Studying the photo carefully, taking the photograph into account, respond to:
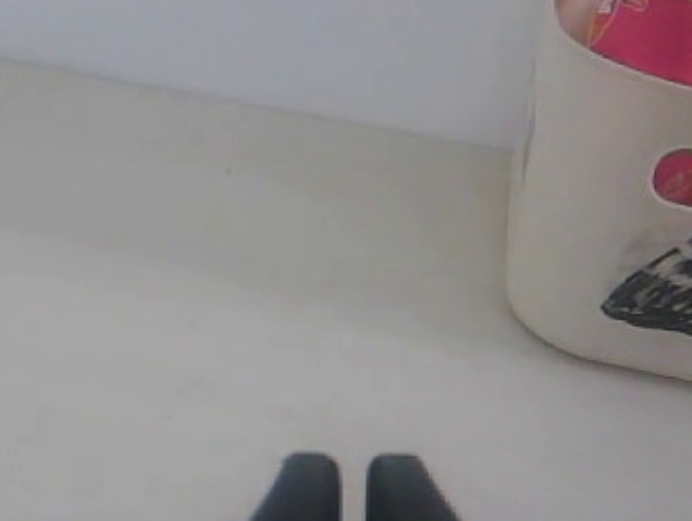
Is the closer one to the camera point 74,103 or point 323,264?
point 323,264

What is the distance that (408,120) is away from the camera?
68.9 centimetres

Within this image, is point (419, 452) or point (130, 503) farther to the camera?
point (419, 452)

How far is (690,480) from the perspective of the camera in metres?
0.424

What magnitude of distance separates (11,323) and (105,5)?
0.292 metres

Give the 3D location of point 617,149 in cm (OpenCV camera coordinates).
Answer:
(11.0, -4.5, 41.7)

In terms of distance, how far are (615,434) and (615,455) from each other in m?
0.015

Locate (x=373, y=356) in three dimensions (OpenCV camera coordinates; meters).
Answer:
(0.012, 0.044, 0.466)

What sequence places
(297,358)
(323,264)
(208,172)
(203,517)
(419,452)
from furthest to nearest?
1. (208,172)
2. (323,264)
3. (297,358)
4. (419,452)
5. (203,517)

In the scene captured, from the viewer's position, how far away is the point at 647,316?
0.458 metres

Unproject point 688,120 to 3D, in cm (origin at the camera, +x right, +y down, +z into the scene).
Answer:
(13.3, -5.4, 39.9)

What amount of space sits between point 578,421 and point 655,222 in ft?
0.303

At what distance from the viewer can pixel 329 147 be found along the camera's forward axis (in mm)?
655

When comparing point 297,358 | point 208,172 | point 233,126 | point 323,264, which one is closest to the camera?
point 297,358

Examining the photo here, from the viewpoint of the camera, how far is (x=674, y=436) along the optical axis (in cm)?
44.7

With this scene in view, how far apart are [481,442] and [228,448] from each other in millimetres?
105

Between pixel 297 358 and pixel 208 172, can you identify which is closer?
pixel 297 358

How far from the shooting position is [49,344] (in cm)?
44.3

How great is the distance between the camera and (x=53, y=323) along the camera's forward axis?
456mm

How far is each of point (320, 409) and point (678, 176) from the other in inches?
7.02

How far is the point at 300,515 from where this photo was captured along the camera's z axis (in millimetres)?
98

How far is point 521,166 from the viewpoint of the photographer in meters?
0.522

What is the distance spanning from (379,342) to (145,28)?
311mm
